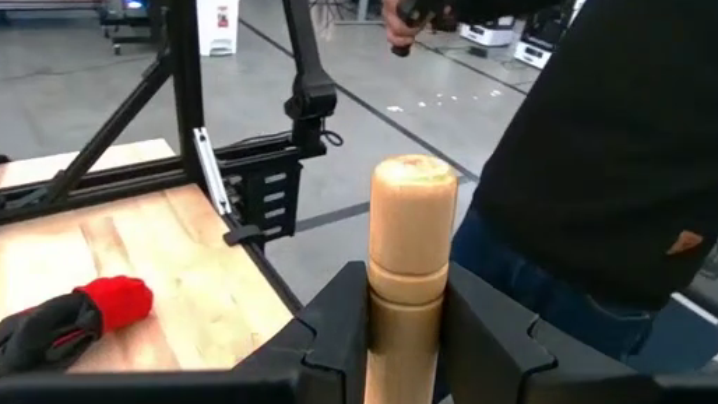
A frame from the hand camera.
pixel (415, 97) camera distance = 385 cm
pixel (125, 139) camera distance = 263 cm
pixel (409, 91) camera distance = 393 cm
pixel (484, 112) camera distance = 376 cm
pixel (152, 162) camera distance = 83 cm
pixel (351, 17) camera distance = 567 cm
